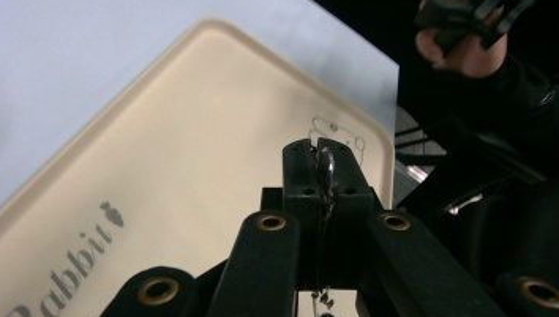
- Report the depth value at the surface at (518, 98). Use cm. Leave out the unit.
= 39.5
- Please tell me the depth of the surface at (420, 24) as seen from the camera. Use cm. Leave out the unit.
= 28.9
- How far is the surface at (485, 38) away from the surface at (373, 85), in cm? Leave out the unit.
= 20.8
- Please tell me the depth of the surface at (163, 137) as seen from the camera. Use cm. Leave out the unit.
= 27.5
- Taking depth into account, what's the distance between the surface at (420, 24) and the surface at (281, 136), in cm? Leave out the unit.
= 15.9
